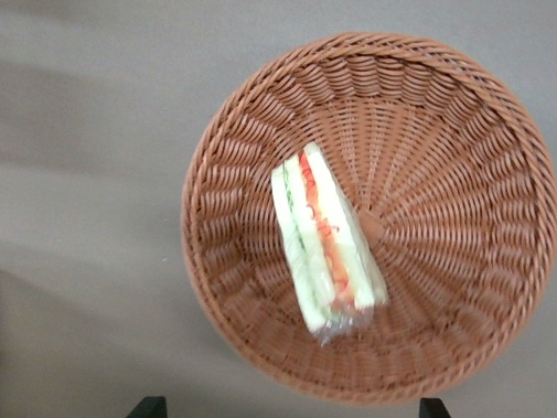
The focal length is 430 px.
Question: A person stands in front of the camera, facing it. Which of their hands, right or left, is farther from the basket at (457, 141)?
Answer: right

Question: Which direction, right or left, would you tug the basket at (457, 141) to get it farther from the middle of the image?
Answer: right

